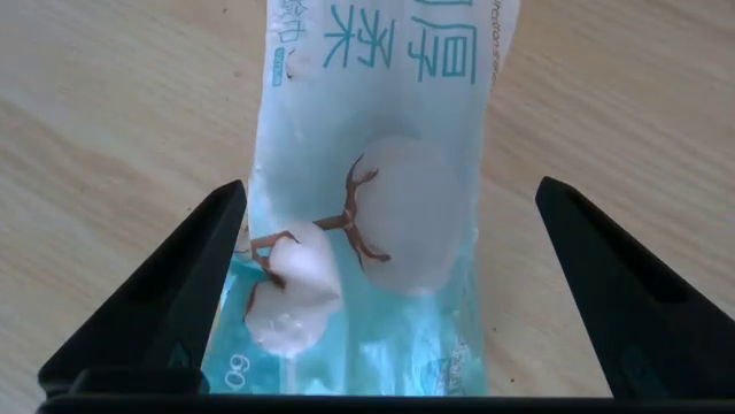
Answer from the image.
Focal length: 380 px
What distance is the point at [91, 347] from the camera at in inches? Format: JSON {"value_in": 2.6}
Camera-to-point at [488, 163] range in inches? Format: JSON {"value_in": 7.2}
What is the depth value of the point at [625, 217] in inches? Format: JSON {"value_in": 7.1}
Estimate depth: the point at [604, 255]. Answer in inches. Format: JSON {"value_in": 3.5}
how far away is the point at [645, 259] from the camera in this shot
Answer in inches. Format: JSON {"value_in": 3.3}
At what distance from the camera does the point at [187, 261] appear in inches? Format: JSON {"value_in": 3.3}
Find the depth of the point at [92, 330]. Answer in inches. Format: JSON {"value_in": 2.7}
